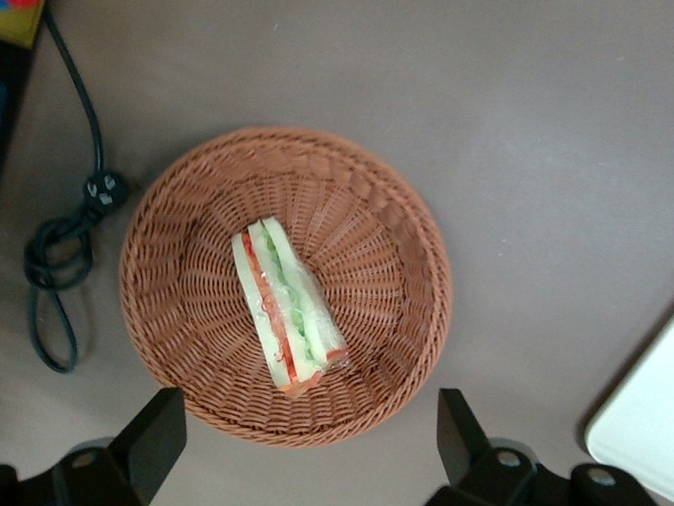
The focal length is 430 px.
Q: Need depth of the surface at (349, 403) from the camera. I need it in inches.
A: It's roughly 16.4 in from the lens.
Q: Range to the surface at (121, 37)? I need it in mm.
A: About 391 mm from the camera.
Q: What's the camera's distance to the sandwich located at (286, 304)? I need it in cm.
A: Roughly 34.1 cm.
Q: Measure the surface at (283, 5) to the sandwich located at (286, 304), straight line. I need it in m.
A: They're about 0.259 m apart.
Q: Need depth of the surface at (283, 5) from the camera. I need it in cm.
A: The surface at (283, 5) sits about 37.7 cm away.
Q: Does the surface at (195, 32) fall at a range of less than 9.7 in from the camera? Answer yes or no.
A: no
